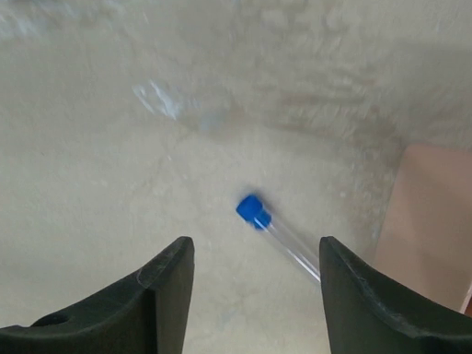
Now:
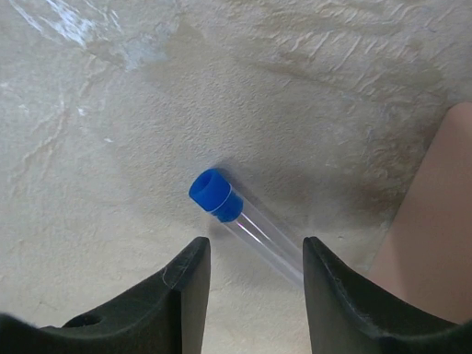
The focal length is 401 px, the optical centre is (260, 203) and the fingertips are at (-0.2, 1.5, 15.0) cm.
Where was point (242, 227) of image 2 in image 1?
[273, 237]
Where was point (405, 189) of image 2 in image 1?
[385, 207]
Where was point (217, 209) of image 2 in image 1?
[254, 223]
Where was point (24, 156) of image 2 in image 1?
[132, 189]
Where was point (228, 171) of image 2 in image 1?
[261, 195]
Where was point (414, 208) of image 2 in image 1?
[391, 219]
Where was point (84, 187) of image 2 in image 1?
[166, 210]
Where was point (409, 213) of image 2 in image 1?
[392, 226]
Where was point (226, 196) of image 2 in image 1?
[260, 213]
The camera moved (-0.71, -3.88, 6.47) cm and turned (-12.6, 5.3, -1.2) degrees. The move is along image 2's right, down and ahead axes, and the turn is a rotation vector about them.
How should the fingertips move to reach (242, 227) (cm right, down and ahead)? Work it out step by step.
Match in image 1: (273, 237)
Lens distortion: small
Without the rotation = (273, 237) rotated by (12.6, -5.3, 1.2) degrees = (236, 148)
Parallax in y = 148 - 227 = -79 px
Pixels from centre = 148 - 203 = -55 px
Depth = (focal length · move down - pixels from centre · move ahead) / parallax = (401 · (-3.88) - (-55) · 6.47) / (-79) = (-1555.88 - (-355.85)) / (-79) = -1200.03 / (-79) = 15.2 cm
Right of the camera = (x - centre x) · depth / focal length = (242 - 260) · 15.2 / 401 = -0.7 cm
Down from the camera = (y - centre y) · depth / focal length = (227 - 203) · 15.2 / 401 = 0.9 cm
Offset = (right, down, depth) - fingertips = (-0.7, 0.9, 15.2) - (-0.2, 1.5, 15.0) = (-0.5, -0.6, 0.2) cm
Would the fingertips close on that exact spot? maybe
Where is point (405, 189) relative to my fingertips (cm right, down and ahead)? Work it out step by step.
Match in image 1: (385, 207)
Lens distortion: small
Without the rotation = (385, 207) rotated by (12.6, -5.3, 1.2) degrees = (348, 121)
Parallax in y = 121 - 189 = -68 px
Pixels from centre = 121 - 203 = -82 px
Depth = (focal length · move down - pixels from centre · move ahead) / parallax = (401 · (-3.88) - (-82) · 6.47) / (-68) = (-1555.88 - (-530.54)) / (-68) = -1025.34 / (-68) = 15.1 cm
Right of the camera = (x - centre x) · depth / focal length = (405 - 260) · 15.1 / 401 = 5.5 cm
Down from the camera = (y - centre y) · depth / focal length = (189 - 203) · 15.1 / 401 = -0.5 cm
Offset = (right, down, depth) - fingertips = (5.5, -0.5, 15.1) - (-0.2, 1.5, 15.0) = (5.7, -2.0, 0.1) cm
Would the fingertips close on that exact spot? no
